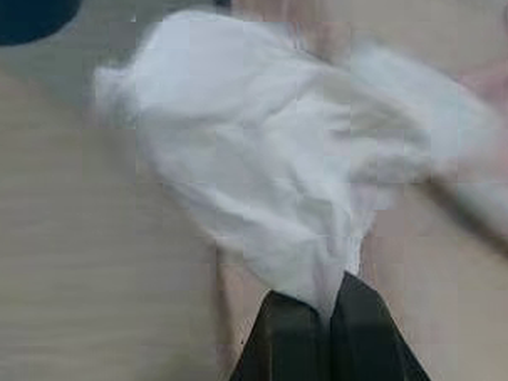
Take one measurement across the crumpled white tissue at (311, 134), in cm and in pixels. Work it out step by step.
Actual size ≈ 4.5 cm
Endpoints: (189, 10), (384, 208)
Apparent size = √((384 − 189)² + (208 − 10)²) = 278 px
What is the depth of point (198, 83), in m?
0.099
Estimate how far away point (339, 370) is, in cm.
7.9
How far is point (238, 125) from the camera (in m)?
0.098
